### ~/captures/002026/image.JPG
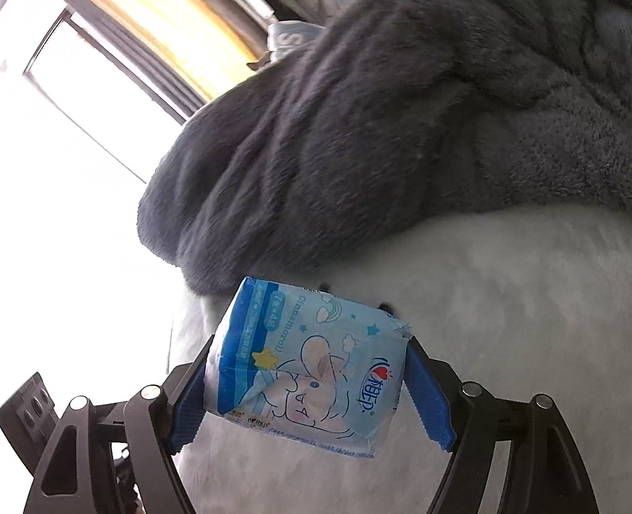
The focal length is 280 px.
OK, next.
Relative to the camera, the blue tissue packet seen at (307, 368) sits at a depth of 9.0 centimetres.
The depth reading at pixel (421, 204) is 18.9 centimetres.
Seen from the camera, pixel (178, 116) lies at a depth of 175.2 centimetres.
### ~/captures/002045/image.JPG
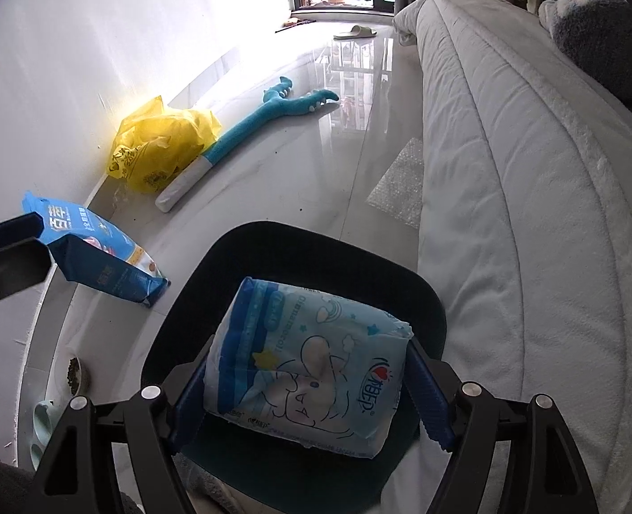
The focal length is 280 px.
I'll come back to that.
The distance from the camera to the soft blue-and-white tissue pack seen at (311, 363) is 8.8 centimetres.
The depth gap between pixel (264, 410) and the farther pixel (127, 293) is 37.6 centimetres.
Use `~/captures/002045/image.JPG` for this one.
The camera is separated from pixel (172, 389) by 7.4 centimetres.
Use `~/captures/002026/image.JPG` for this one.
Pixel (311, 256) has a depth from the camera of 19.6 centimetres.
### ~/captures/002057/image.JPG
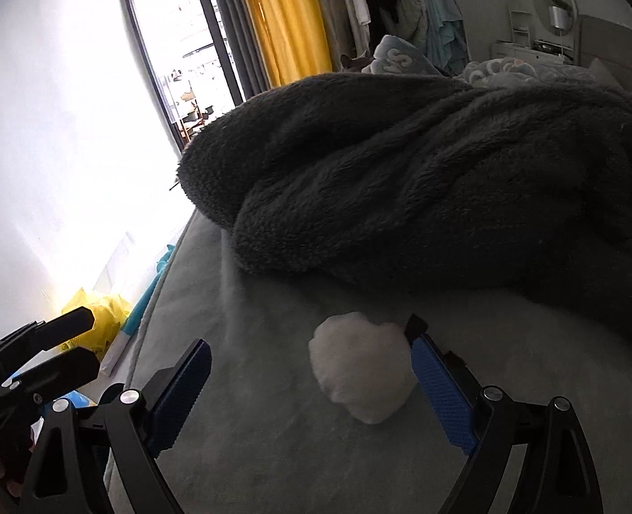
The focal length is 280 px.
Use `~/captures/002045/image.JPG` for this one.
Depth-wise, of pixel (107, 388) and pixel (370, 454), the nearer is pixel (370, 454).
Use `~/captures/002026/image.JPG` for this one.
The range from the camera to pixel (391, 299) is 19.2 centimetres.
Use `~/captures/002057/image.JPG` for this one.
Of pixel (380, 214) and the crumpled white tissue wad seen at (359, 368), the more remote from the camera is pixel (380, 214).
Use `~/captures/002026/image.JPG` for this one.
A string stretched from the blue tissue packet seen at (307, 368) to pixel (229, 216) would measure 15.4 centimetres.
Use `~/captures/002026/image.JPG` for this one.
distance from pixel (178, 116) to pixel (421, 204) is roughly 220.6 centimetres
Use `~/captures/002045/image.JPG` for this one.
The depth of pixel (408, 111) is 75.2 centimetres.
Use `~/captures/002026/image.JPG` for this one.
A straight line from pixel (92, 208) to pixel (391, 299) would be 188.5 centimetres long.
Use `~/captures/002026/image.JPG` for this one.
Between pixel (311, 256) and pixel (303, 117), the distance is 10.0 centimetres.
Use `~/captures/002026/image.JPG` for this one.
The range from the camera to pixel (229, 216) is 21.0 centimetres.
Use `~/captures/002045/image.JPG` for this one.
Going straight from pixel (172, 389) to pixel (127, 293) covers 50.9 centimetres.
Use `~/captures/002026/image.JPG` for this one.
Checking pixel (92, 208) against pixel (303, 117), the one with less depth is pixel (303, 117).
